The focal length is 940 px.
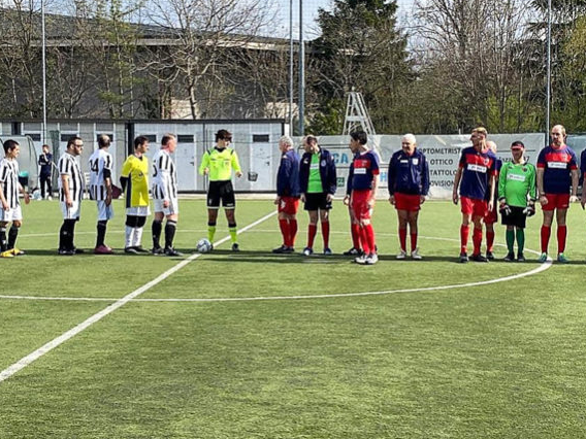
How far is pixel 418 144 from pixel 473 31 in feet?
47.4

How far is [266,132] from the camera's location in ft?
125

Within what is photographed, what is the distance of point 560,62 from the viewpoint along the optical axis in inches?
1791

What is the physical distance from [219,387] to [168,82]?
4644cm

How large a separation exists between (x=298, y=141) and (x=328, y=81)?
1983cm

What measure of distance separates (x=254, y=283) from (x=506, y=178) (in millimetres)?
4971

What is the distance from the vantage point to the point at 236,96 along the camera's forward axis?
55103 mm

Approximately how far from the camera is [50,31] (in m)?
53.3

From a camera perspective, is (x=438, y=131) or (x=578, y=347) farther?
(x=438, y=131)

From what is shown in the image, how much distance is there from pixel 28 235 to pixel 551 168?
1059 centimetres

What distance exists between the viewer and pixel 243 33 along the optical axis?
51907 millimetres

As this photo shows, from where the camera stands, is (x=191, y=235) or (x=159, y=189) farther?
(x=191, y=235)

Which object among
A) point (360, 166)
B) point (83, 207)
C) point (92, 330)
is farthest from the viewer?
point (83, 207)

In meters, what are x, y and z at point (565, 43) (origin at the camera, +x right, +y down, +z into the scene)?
(12.98, -8.37, 44.69)

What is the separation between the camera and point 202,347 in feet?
26.9

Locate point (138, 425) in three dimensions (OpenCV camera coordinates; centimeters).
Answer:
(-97, 129, 588)

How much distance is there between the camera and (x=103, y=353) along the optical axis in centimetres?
791

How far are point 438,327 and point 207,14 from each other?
4363cm

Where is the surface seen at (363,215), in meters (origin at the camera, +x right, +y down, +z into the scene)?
(1.06, -0.05, 14.15)

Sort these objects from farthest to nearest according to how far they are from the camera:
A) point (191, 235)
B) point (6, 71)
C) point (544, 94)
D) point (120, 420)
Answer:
point (6, 71)
point (544, 94)
point (191, 235)
point (120, 420)

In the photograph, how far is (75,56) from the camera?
53.5m

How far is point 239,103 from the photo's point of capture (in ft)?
182

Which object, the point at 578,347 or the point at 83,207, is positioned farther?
the point at 83,207
